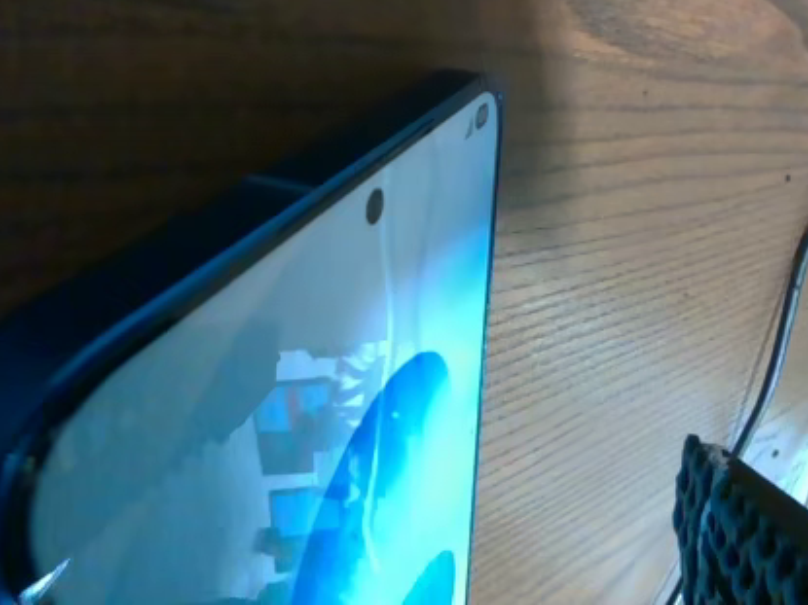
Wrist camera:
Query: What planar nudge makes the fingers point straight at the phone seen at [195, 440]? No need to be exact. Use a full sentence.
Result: Before approaching the phone seen at [195, 440], the arm must first move 29 mm left and 27 mm up.
